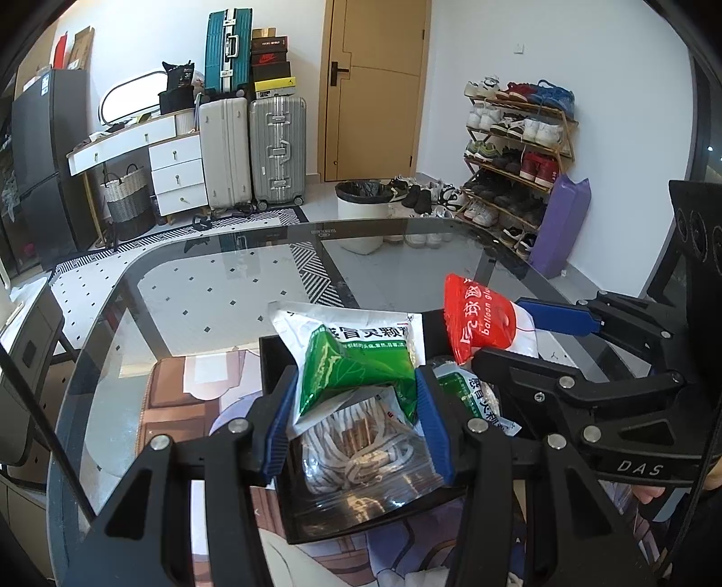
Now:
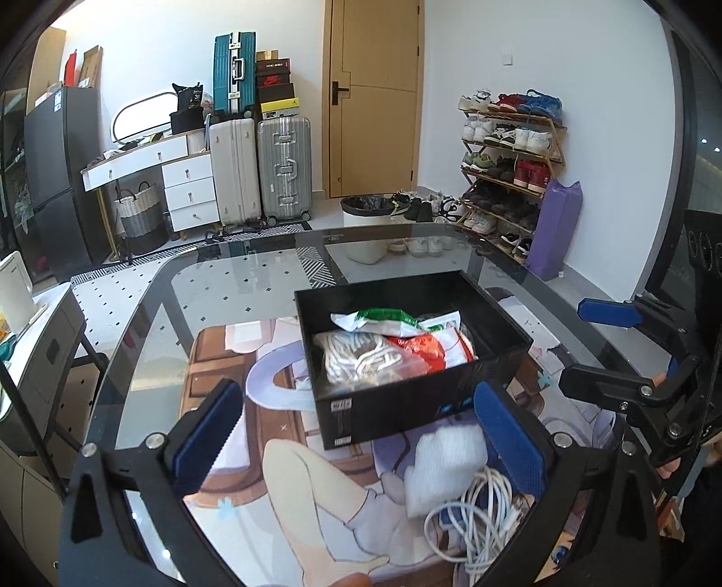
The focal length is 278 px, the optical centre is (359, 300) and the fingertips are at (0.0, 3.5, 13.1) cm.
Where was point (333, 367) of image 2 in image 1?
[312, 468]
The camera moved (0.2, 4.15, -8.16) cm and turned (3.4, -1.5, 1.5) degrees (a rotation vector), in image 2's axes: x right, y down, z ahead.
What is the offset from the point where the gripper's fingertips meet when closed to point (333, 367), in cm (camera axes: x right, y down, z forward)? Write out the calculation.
In image 1: (312, 468)
Lens distortion: too large to triangulate
Estimated depth ~ 19.1 cm
Right of the camera = (x - centre x) * depth / focal length = (333 - 359) * 19.1 / 278 = -1.8 cm
Down from the camera = (y - centre y) * depth / focal length = (367 - 300) * 19.1 / 278 = 4.6 cm
Offset = (right, down, depth) - fingertips = (-1.8, 4.6, 19.1) - (0.0, 3.5, 13.1) = (-1.8, 1.1, 6.0) cm
Is that point where the fingertips would close? no
